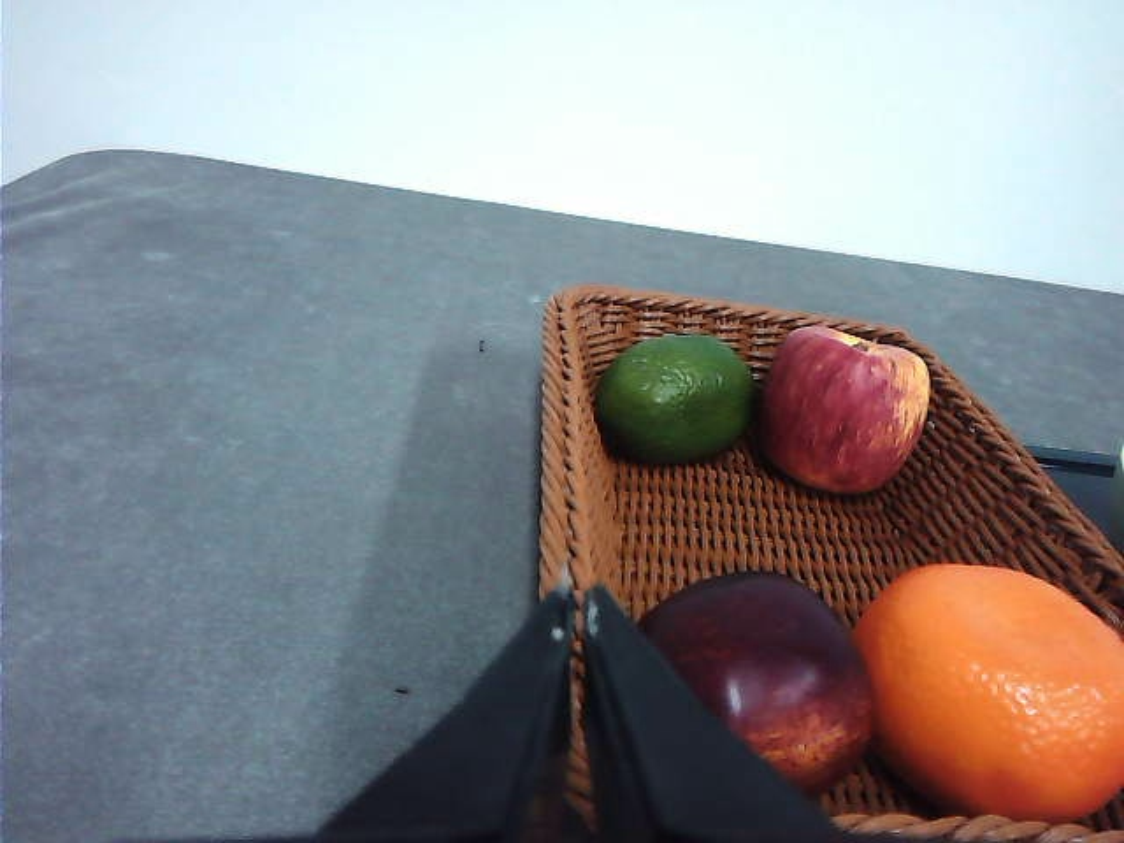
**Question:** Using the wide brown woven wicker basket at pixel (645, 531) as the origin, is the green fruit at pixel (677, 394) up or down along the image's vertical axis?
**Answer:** up

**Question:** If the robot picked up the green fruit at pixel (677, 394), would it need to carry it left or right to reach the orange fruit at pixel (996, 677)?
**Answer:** right

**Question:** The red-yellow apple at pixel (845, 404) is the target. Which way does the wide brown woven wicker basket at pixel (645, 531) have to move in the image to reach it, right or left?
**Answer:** right

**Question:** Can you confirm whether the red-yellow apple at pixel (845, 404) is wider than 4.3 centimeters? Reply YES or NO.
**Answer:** YES.

